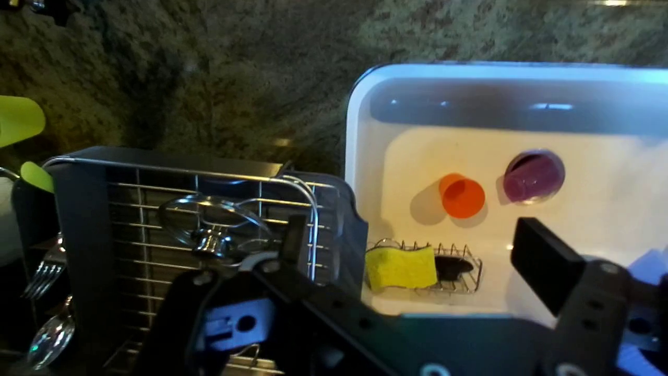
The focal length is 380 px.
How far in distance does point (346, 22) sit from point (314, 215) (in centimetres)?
25.8

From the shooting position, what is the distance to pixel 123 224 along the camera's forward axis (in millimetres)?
565

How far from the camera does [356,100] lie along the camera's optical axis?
1.740 ft

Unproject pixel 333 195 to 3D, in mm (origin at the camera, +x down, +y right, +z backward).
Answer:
(8, -4, -511)

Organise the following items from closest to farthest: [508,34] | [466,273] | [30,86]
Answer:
[508,34] → [30,86] → [466,273]

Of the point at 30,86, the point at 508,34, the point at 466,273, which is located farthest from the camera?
the point at 466,273

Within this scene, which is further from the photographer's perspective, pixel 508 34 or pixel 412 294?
pixel 412 294

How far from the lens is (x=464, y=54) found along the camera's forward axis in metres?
0.499

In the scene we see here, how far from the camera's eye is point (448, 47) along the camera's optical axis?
0.498m

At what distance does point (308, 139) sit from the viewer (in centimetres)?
54.8

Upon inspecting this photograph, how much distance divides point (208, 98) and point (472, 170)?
503 mm

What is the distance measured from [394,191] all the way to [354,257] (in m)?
0.252

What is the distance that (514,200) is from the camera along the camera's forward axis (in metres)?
0.748

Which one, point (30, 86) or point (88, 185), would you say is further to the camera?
point (30, 86)

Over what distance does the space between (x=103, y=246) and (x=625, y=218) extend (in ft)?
3.020

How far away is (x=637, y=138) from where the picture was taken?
2.325 ft

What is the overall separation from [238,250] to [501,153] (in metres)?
0.522

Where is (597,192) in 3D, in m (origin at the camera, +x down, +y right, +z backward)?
(0.007, 0.504, -0.742)

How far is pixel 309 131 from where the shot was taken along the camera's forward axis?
54.5 centimetres

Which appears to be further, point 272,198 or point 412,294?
point 412,294

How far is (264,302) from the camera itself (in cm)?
11.1

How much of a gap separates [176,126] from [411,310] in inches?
18.70

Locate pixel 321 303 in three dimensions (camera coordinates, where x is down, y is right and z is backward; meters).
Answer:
(0.027, -0.004, -0.092)
